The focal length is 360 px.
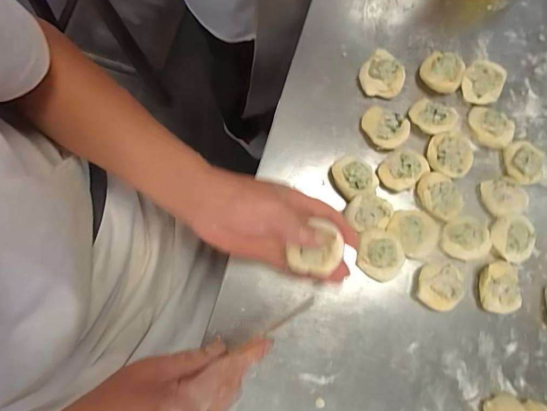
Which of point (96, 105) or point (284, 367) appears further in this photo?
point (284, 367)

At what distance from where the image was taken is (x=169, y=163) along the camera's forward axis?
33.1 cm

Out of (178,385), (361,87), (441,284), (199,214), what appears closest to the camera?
(178,385)

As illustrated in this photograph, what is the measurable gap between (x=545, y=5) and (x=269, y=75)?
1.683 feet

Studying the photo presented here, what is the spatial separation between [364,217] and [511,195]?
7.05 inches

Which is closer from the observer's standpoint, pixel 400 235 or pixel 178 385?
pixel 178 385

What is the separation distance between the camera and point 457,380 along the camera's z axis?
1.328ft

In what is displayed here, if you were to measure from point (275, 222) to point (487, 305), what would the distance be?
27.4 centimetres

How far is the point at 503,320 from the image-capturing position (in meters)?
0.414

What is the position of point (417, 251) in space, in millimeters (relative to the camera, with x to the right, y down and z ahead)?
(165, 52, 408)

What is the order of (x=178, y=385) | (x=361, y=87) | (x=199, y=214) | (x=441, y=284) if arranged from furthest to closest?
(x=361, y=87) > (x=441, y=284) > (x=199, y=214) > (x=178, y=385)

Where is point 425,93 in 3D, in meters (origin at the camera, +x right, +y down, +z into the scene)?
(0.202, -0.149, 0.467)

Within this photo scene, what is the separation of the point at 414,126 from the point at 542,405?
0.344 m

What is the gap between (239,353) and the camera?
0.308 meters

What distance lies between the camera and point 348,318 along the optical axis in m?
0.422

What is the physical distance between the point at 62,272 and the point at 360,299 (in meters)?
0.305

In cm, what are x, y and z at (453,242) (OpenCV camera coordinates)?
(20.9, 4.2, 41.2)

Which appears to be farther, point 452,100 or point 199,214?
point 452,100

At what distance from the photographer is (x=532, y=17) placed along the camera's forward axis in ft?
1.534

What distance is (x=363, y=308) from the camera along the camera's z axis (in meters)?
0.423

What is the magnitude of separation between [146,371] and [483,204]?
404mm

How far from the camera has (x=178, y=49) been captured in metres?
1.403

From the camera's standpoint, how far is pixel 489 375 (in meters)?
0.405
